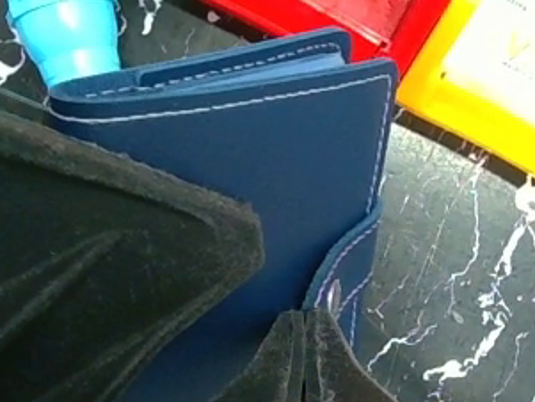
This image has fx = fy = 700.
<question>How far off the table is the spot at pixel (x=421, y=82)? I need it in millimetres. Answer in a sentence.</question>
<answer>It's 46 mm up.</answer>
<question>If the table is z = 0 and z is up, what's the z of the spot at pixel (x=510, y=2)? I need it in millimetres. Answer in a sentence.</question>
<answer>Its height is 22 mm.</answer>
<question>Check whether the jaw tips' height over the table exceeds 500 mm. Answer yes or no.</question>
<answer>no</answer>
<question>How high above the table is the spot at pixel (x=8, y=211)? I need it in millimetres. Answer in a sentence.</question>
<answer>It's 271 mm up.</answer>
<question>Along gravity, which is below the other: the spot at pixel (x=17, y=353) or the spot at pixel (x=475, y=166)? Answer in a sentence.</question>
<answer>The spot at pixel (x=475, y=166) is lower.</answer>
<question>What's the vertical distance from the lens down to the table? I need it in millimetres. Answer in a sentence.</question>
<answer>The camera is at 362 mm.</answer>
